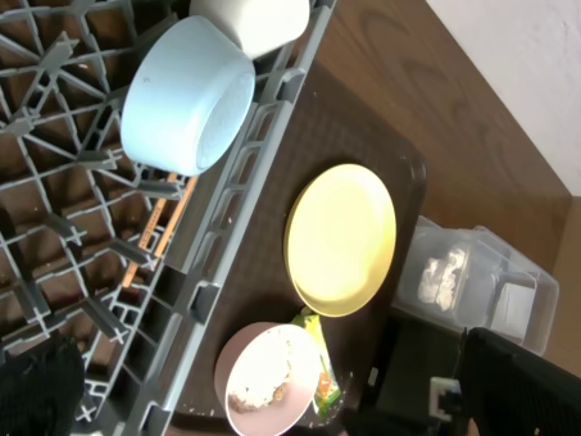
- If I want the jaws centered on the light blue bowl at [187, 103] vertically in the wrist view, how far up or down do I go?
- up by 15 millimetres
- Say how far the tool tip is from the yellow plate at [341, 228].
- around 433 millimetres
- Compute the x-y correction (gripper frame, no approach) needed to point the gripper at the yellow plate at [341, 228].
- right by 93 millimetres, down by 181 millimetres
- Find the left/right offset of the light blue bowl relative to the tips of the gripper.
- left by 49 millimetres
